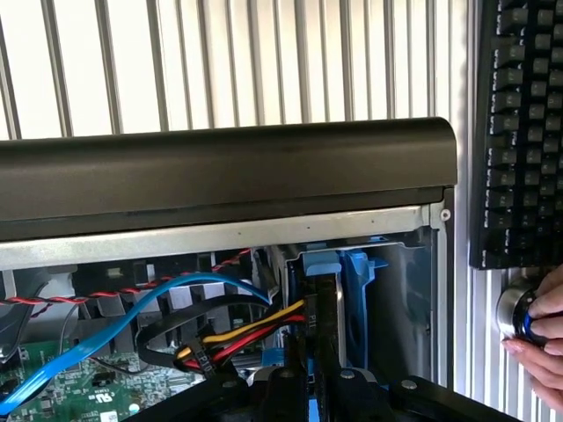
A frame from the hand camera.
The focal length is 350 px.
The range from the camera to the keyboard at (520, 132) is 30.3 cm.
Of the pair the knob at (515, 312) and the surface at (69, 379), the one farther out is the knob at (515, 312).
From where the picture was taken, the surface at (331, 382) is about 10.1 cm away.
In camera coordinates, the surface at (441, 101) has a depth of 32.2 cm.
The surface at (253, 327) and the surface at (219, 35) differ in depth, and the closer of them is the surface at (253, 327).
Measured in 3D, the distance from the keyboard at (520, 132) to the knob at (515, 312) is 17.6 cm.
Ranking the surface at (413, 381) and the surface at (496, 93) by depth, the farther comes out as the surface at (496, 93).
